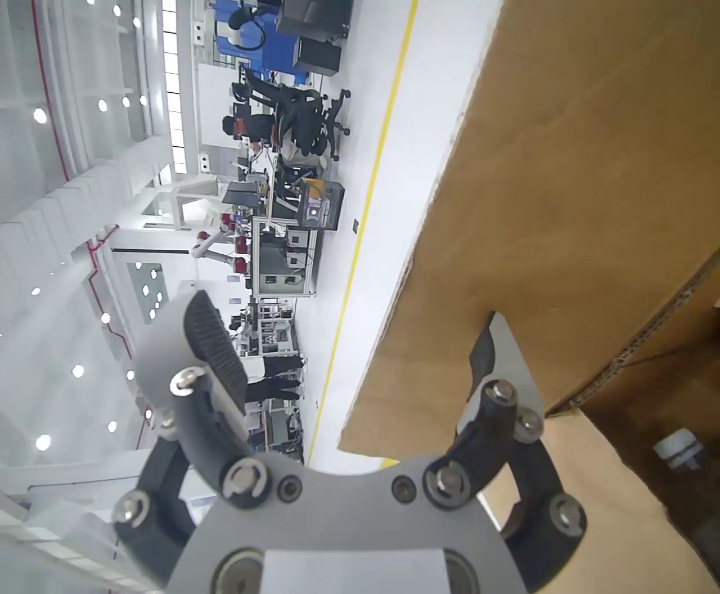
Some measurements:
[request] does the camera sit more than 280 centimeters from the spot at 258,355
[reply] Yes.
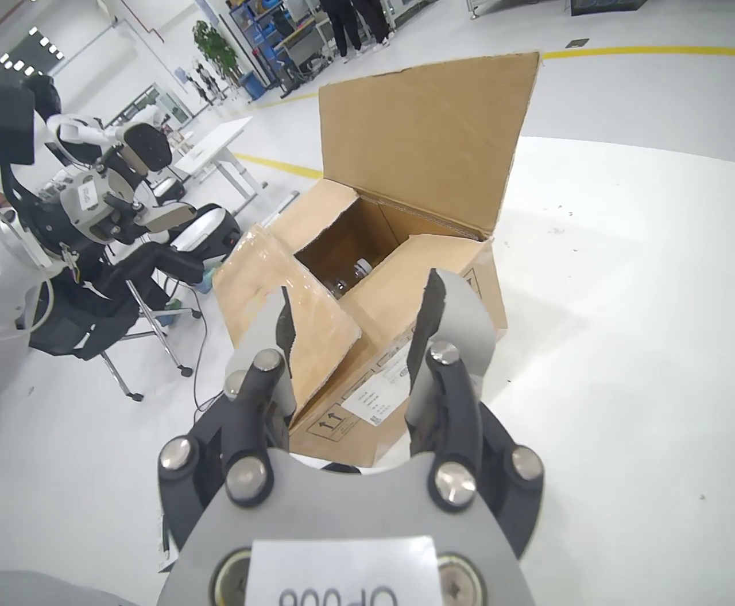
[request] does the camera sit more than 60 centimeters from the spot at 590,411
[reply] No.
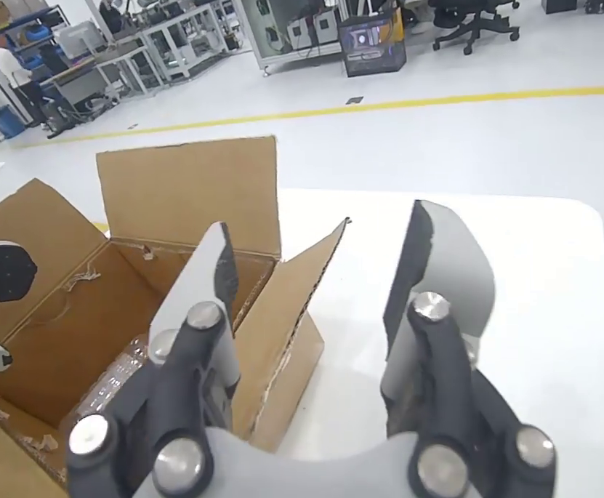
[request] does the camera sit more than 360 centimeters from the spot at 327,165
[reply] No.
